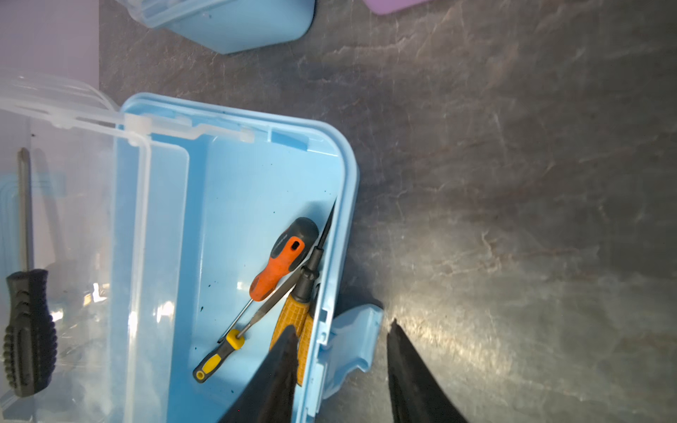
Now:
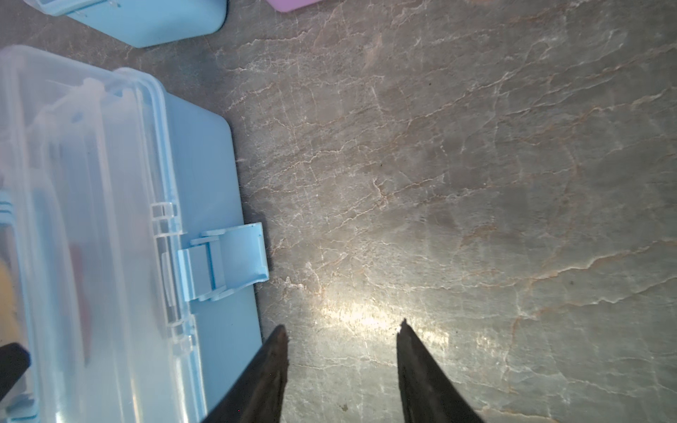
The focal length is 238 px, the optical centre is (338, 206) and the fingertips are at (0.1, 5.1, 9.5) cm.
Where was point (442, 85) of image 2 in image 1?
[615, 119]
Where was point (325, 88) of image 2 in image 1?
[427, 110]
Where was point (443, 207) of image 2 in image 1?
[591, 290]
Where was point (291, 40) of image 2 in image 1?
[387, 48]
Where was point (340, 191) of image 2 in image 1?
[433, 238]
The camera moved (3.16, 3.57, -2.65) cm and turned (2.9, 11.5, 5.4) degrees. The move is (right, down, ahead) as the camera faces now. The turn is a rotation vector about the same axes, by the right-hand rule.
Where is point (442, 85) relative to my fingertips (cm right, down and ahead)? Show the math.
Same point in image 1: (615, 119)
Lens distortion: small
Without the rotation = (615, 119) rotated by (-2.9, -11.5, -5.4) degrees = (513, 127)
Parallax in x = 513 - 442 = 71 px
Pixels from centre = 513 - 338 = 175 px
Depth = (focal length * move right - pixels from centre * move ahead) / parallax = (238 * 3.16 - 175 * (-2.65)) / 71 = (752.08 - (-463.75)) / 71 = 1215.83 / 71 = 17.1 cm
Right of the camera ≈ 7.5 cm
Down from the camera ≈ -8.2 cm
From the fingertips = (right, down, depth) - fingertips = (7.5, -8.2, 17.1) - (0.1, 5.1, 9.5) = (7.4, -13.3, 7.6) cm
Would closing now pinch that exact spot? no
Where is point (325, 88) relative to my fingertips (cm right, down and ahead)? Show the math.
Same point in image 1: (427, 110)
Lens distortion: small
Without the rotation = (427, 110) rotated by (-2.9, -11.5, -5.4) degrees = (367, 123)
Parallax in x = 367 - 325 = 42 px
Pixels from centre = 367 - 338 = 29 px
Depth = (focal length * move right - pixels from centre * move ahead) / parallax = (238 * 3.16 - 29 * (-2.65)) / 42 = (752.08 - (-76.85)) / 42 = 828.93 / 42 = 19.7 cm
Right of the camera ≈ -1.1 cm
Down from the camera ≈ -9.1 cm
From the fingertips = (right, down, depth) - fingertips = (-1.1, -9.1, 19.7) - (0.1, 5.1, 9.5) = (-1.2, -14.2, 10.2) cm
Would closing now pinch that exact spot? no
